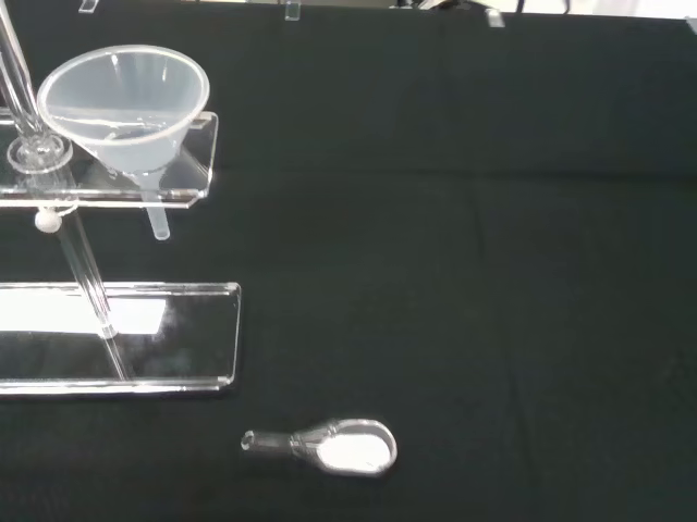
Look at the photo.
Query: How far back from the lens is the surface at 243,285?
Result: About 56.6 cm.
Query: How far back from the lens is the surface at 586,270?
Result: About 60.0 cm.
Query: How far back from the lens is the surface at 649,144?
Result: About 72.9 cm.
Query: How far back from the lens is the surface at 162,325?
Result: About 53.1 cm.
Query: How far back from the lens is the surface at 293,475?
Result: About 45.7 cm.
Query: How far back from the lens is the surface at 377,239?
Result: About 61.1 cm.
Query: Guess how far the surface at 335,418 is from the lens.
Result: About 48.7 cm.
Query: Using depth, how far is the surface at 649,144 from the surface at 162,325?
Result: The distance is about 54.4 cm.
